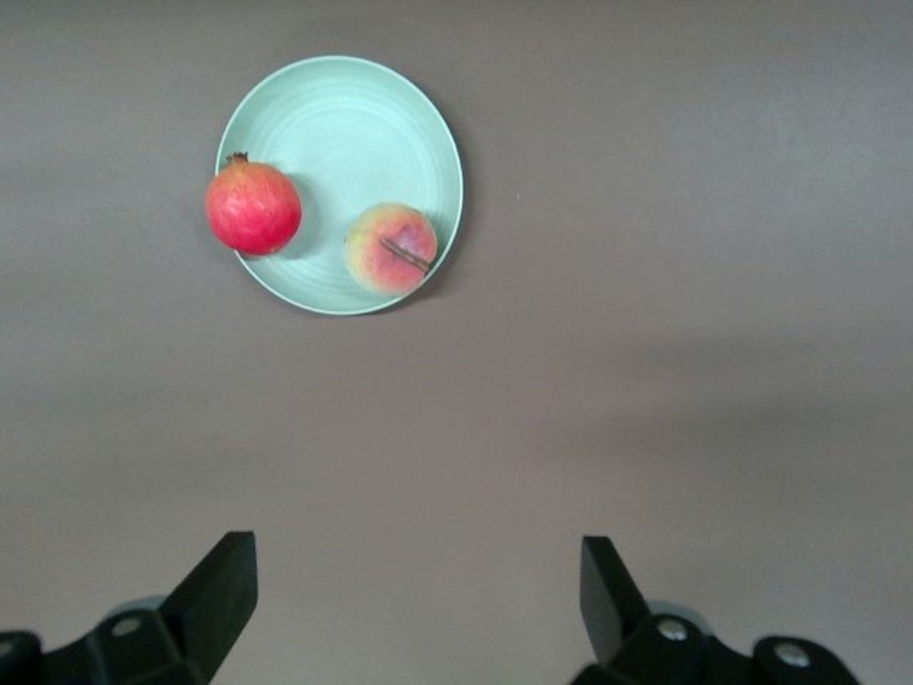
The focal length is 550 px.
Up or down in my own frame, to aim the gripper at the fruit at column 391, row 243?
Move the gripper up.

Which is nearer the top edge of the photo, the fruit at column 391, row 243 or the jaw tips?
The fruit at column 391, row 243 is closer to the top edge than the jaw tips.

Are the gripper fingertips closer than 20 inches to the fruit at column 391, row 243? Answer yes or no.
yes

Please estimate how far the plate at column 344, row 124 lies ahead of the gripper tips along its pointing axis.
About 37.5 centimeters, forward only.

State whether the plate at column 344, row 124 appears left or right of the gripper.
Pretty sure it's left.

